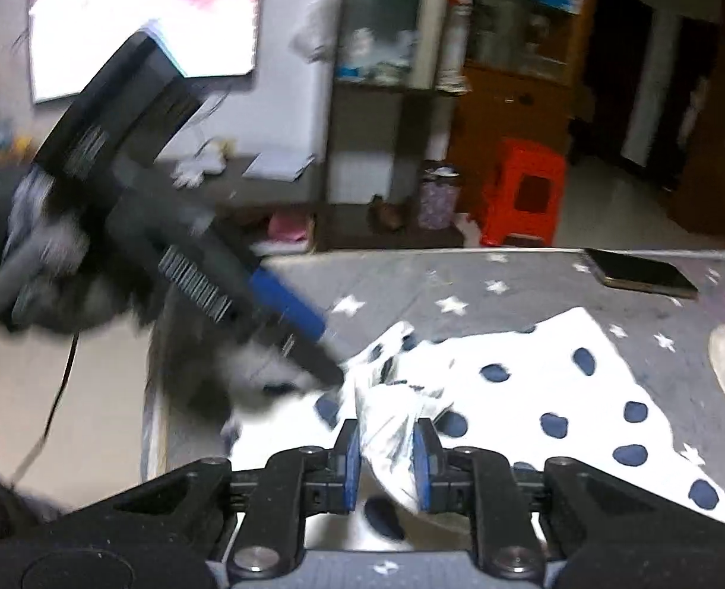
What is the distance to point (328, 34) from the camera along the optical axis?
1620 millimetres

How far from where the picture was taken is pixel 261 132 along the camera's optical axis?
1.859 m

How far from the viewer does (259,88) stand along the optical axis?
1756mm

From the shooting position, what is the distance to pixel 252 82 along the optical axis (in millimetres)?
1732

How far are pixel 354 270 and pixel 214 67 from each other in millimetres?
1681

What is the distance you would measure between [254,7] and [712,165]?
3.513m

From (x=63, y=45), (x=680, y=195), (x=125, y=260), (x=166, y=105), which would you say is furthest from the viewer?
(x=680, y=195)

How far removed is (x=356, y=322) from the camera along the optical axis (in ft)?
1.111

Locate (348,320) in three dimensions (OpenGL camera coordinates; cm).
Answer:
(-1.1, -2.0, -34.0)

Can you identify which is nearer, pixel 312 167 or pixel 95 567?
pixel 95 567

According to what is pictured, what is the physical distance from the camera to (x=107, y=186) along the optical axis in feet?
0.549

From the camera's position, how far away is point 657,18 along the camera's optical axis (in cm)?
333.3

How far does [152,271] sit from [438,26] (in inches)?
63.94

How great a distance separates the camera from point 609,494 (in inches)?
2.67

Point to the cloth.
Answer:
(553, 388)

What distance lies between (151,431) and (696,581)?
26.0 centimetres

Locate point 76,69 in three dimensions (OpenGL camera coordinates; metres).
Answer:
(-1.248, 0.996, -1.438)

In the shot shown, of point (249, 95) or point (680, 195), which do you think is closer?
point (249, 95)
